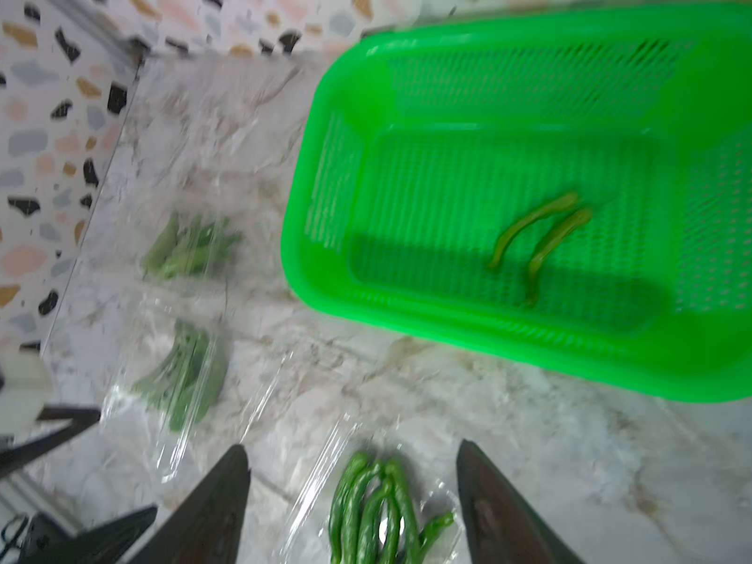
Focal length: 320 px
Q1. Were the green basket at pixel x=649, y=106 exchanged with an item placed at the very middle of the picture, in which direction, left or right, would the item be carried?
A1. Right

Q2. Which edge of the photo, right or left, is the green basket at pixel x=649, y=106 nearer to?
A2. Right

